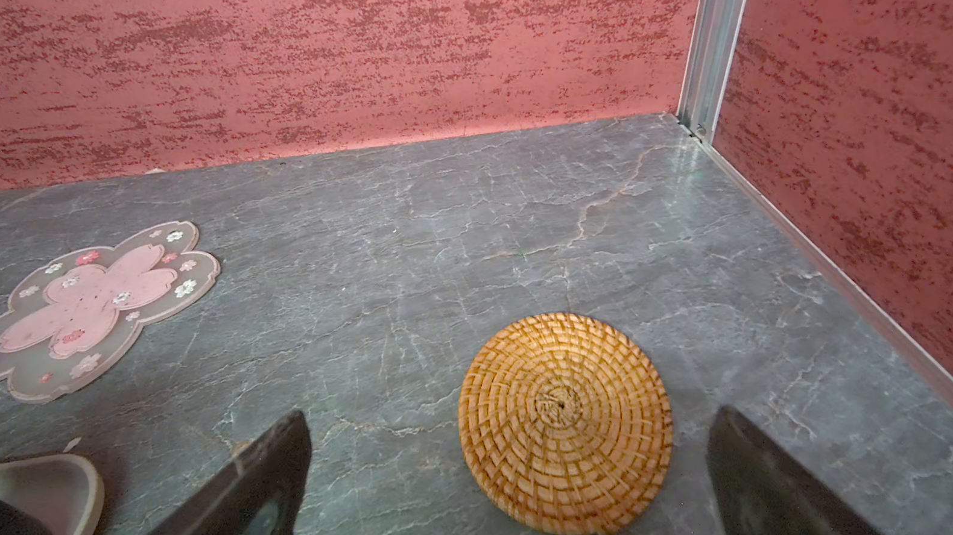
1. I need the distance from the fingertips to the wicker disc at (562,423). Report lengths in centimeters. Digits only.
12.1
